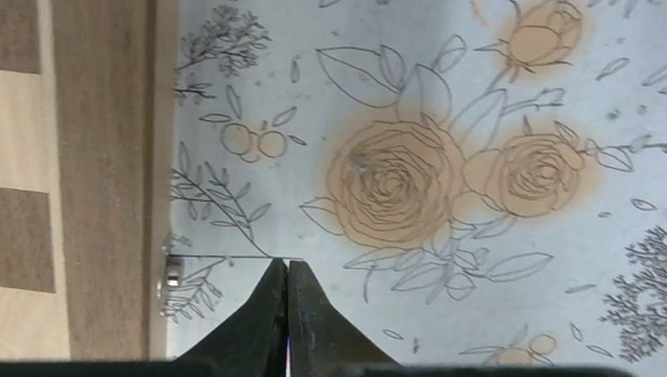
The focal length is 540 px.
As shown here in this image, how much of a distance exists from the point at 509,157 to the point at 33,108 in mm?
129

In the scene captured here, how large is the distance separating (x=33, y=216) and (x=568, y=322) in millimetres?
167

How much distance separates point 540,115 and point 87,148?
0.12 meters

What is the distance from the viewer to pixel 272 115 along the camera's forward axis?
0.15 meters

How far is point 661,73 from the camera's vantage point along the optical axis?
154mm

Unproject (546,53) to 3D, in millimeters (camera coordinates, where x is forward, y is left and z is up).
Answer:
(151, -57, 36)

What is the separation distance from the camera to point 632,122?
0.16m

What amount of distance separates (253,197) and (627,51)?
4.36 inches

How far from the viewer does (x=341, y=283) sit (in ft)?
0.57

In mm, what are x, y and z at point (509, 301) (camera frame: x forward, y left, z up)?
(179, -57, -37)

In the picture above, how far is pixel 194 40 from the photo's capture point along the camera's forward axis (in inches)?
5.79

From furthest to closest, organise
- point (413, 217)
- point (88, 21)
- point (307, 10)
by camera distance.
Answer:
point (413, 217) > point (307, 10) > point (88, 21)

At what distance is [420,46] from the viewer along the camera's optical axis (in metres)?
0.15

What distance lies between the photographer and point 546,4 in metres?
0.15

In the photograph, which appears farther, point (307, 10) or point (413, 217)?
point (413, 217)

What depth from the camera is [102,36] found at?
122 mm

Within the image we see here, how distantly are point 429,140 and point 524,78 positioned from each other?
0.03 m

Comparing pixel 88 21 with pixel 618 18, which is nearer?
pixel 88 21

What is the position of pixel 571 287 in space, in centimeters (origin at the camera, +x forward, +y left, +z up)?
(17.8, -7.6, -3.2)

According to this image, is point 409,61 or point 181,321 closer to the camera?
point 409,61

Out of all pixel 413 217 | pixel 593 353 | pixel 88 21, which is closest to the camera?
pixel 88 21

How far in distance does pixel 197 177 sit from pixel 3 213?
53 mm

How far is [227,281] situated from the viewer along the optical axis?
0.570ft
